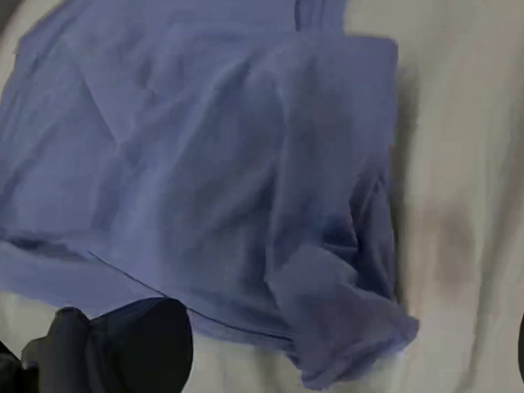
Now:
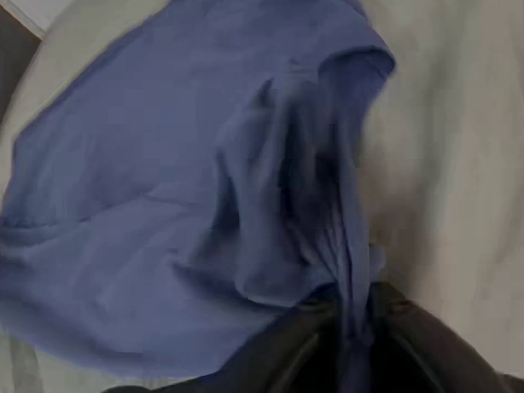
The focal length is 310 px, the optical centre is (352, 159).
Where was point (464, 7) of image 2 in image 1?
out of view
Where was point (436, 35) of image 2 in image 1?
out of view
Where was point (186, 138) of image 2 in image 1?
out of view
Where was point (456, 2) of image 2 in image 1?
out of view
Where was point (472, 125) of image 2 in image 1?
out of view
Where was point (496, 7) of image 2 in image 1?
out of view
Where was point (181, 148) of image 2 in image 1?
out of view
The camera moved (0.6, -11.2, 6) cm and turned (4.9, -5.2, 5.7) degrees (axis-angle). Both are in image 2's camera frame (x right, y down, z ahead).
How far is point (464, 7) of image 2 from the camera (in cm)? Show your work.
Match in image 1: out of view, so can't triangulate
Estimated depth ~ 19.6 cm
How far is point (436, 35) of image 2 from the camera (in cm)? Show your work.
Match in image 1: out of view, so can't triangulate
Estimated depth ~ 19.2 cm
